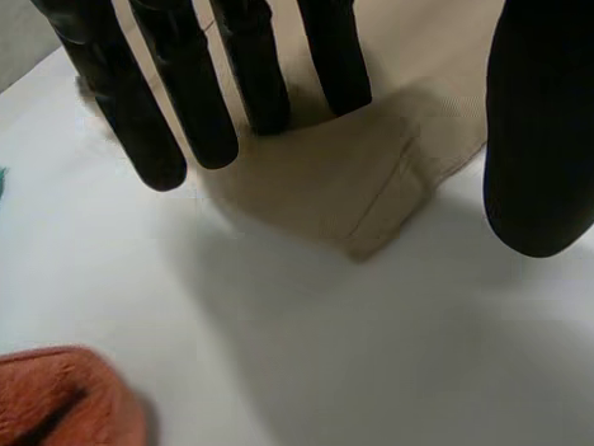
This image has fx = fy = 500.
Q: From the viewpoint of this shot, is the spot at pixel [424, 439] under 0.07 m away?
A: No.
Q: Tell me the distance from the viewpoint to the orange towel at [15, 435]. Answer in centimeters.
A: 13
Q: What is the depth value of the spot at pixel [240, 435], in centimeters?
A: 13
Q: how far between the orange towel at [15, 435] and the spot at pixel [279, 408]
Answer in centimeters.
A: 7
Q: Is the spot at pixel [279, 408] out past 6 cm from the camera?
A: Yes.
